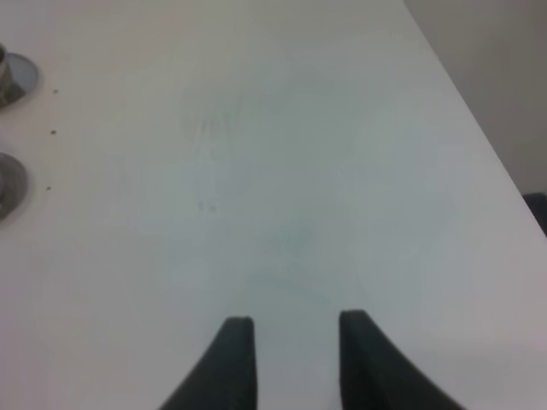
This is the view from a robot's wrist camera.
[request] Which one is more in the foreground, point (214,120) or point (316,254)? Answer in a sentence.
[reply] Between point (214,120) and point (316,254), the one that comes first in depth is point (316,254).
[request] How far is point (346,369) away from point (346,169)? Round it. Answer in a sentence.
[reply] The actual distance between point (346,369) and point (346,169) is close to 41cm.
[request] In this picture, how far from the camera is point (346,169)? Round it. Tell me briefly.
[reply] By my estimate, point (346,169) is 51cm from the camera.
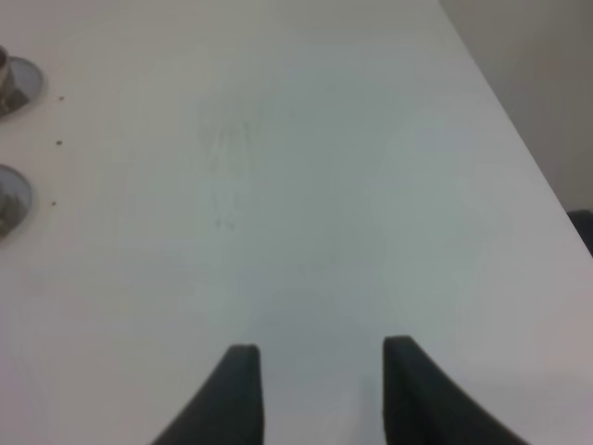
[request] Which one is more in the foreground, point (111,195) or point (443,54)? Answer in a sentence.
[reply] Between point (111,195) and point (443,54), the one that comes first in depth is point (111,195).
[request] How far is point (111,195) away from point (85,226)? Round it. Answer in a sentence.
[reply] The actual distance between point (111,195) and point (85,226) is close to 4cm.
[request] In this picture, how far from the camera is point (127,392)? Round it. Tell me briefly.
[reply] By my estimate, point (127,392) is 38cm from the camera.
